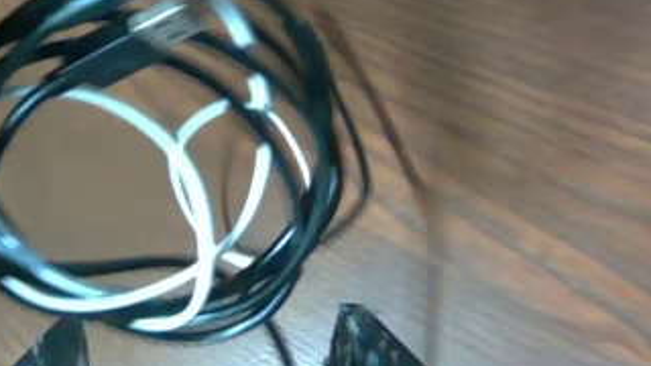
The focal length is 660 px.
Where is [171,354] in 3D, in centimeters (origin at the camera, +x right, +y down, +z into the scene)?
(-8.4, 9.3, 35.6)

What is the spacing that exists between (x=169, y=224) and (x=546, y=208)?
19.1 cm

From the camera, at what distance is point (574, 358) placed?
0.960 ft

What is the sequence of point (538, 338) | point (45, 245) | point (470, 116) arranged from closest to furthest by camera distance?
1. point (538, 338)
2. point (470, 116)
3. point (45, 245)

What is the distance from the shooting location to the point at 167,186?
1.225ft

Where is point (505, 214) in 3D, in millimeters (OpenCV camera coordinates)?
(76, 13, 309)

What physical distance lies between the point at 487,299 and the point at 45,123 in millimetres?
290

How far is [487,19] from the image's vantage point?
325 mm

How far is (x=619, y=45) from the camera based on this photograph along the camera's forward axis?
305 millimetres

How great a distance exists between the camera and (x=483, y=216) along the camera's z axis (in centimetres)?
31.2

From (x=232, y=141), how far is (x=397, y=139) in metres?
0.091

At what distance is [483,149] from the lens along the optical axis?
12.46 inches

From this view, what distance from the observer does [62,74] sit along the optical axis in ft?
0.470

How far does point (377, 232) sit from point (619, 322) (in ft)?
0.334

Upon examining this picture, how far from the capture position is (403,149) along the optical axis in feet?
1.079

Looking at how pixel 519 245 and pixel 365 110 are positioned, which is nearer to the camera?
pixel 519 245

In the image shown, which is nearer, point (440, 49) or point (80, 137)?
point (440, 49)

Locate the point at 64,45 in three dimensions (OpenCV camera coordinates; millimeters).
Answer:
(-60, -31, 142)

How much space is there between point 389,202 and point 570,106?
0.088m

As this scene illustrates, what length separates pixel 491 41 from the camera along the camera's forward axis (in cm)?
32.3

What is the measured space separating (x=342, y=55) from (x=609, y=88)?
4.73 inches

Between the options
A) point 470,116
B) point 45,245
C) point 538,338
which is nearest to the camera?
point 538,338
